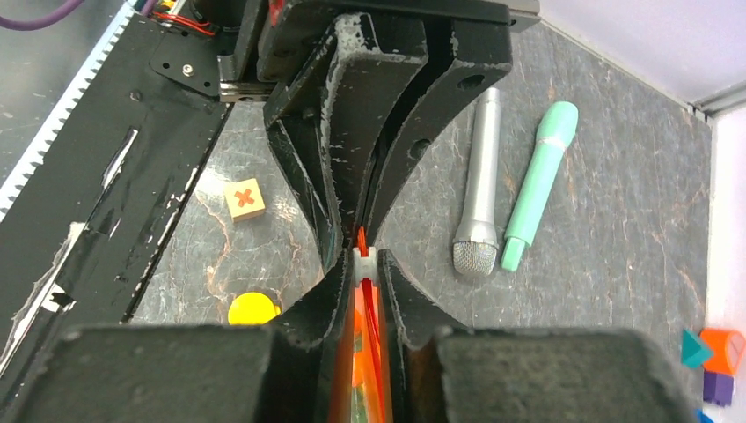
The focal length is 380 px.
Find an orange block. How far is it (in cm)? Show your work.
Pixel: (723, 339)
Opposite edges: (719, 373), (723, 330)
Size in pixels = √((723 - 719)² + (373 - 330)²) = 43 px
Real size ≈ 5.7 cm
Distance = focal length · real size / size in pixels = 380 · 5.7 / 43 = 50.4 cm
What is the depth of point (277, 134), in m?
0.168
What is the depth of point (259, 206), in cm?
34.5
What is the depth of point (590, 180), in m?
0.528
